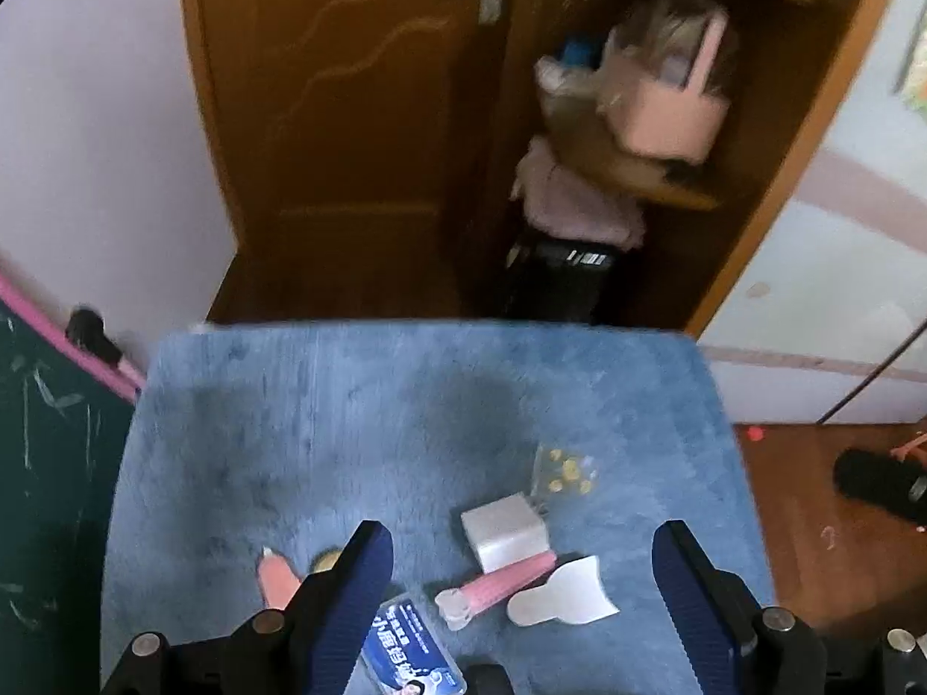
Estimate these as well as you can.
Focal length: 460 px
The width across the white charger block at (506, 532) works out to 5cm.
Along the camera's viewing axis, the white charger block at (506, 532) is 32cm out.
